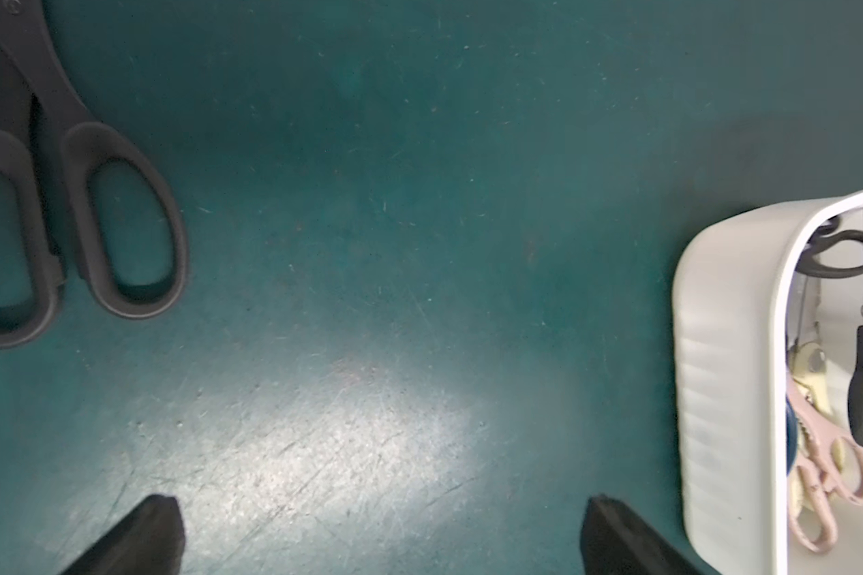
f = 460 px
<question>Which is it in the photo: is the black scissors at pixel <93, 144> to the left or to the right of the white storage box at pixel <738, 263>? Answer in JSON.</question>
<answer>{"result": "left"}</answer>
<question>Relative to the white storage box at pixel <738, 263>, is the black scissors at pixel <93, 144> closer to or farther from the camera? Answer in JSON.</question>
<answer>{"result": "closer"}</answer>
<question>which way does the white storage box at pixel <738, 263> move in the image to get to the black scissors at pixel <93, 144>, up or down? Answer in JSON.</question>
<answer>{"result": "up"}</answer>
